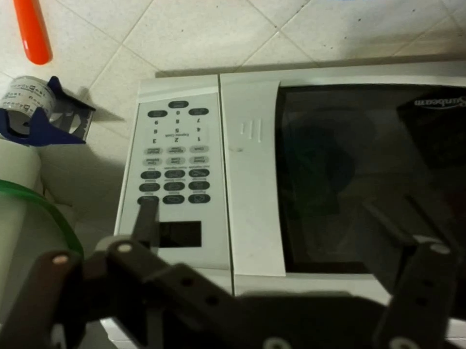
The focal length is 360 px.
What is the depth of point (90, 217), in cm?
59.1
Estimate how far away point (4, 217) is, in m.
0.390
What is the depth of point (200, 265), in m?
0.225
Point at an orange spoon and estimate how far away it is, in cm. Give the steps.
Location: (31, 25)
Opposite edges: (20, 34), (45, 28)
Apparent span = sqrt((45 - 20)^2 + (34 - 28)^2) = 26 px
Real span ≈ 2.3 cm
Depth = focal length * real span / apparent span = 360 * 2.3 / 26 = 31.8 cm
